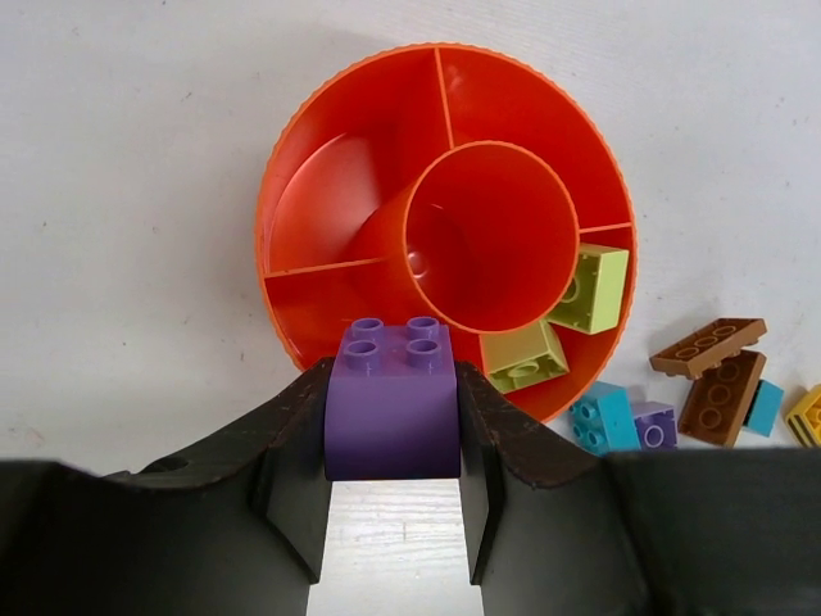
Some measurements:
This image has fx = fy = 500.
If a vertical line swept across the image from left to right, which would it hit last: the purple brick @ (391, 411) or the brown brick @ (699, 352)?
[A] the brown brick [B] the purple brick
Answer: A
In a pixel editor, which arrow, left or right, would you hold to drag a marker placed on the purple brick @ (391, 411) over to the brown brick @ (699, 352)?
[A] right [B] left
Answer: A
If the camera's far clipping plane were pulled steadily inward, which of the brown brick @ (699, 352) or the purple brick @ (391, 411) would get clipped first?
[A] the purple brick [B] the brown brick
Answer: B
